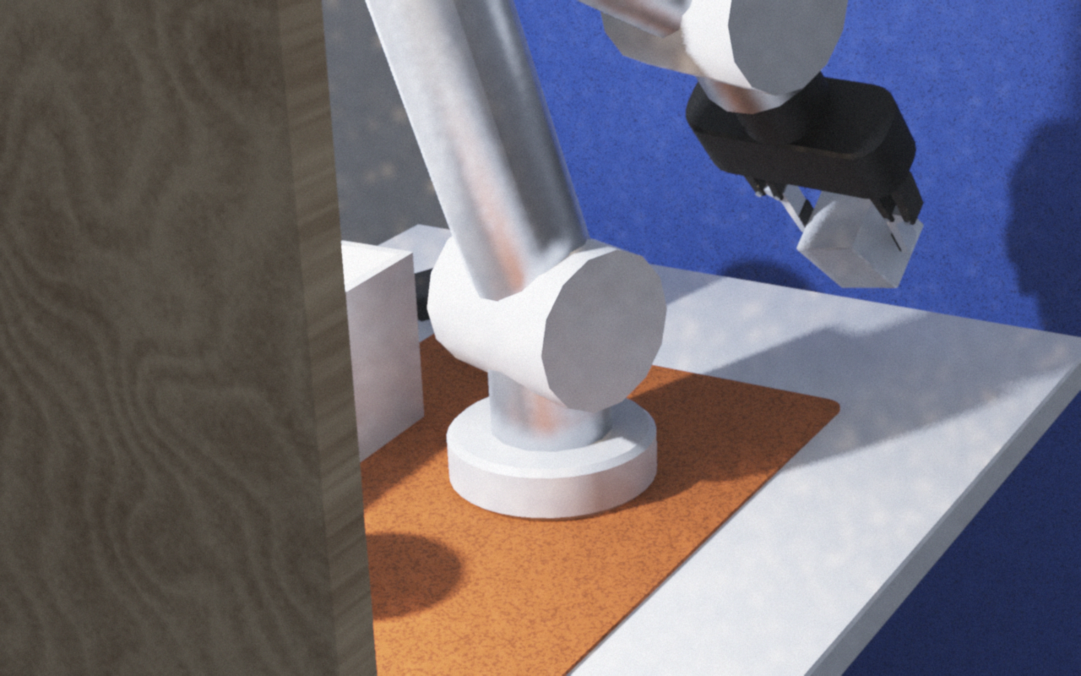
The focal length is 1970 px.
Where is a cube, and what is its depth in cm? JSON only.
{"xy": [854, 243], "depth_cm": 136.1}
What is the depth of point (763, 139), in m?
1.25
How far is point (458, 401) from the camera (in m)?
1.38
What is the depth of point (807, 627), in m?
1.08
